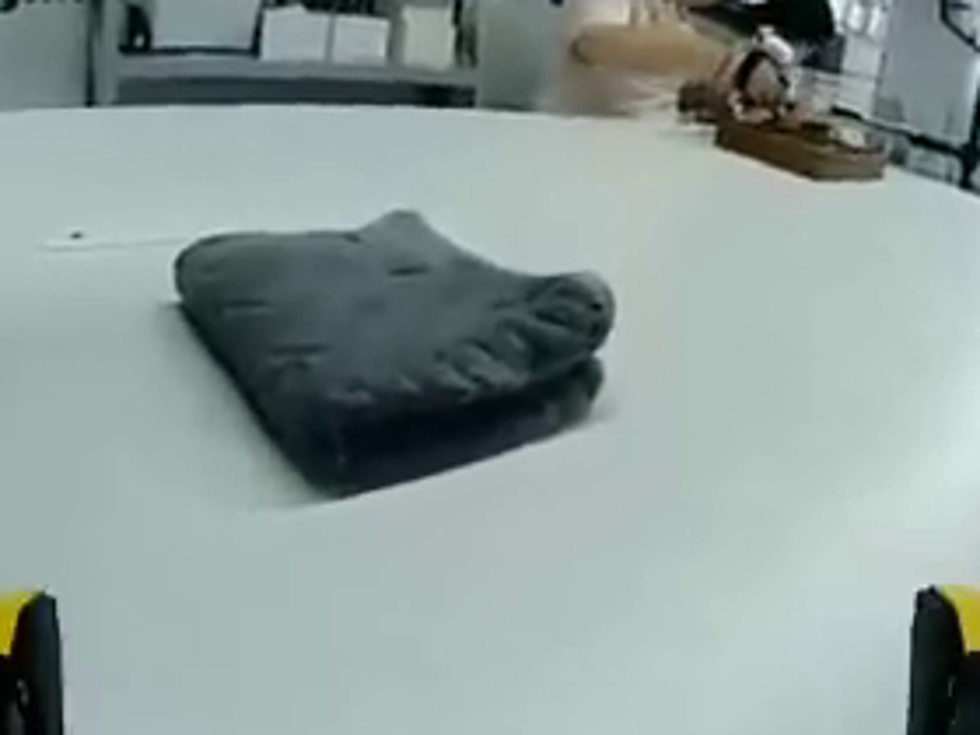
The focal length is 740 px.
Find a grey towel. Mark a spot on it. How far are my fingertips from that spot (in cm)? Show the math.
Where the fingertips would meet: at (465, 562), depth ≈ 12.4 cm
Grey towel: at (390, 355), depth ≈ 30.9 cm
Forward = object depth - fingertip depth = 30.9 - 12.4 = 18.5 cm
Right of the fingertips ≈ -3.5 cm
Down from the fingertips ≈ -1.8 cm
Straight-line distance = sqrt(forward^2 + right^2 + down^2) = sqrt(18.5^2 + (-3.5)^2 + (-1.8)^2) = 18.9 cm
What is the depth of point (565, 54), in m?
1.567
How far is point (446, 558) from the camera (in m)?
0.261
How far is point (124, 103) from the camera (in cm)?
237.9
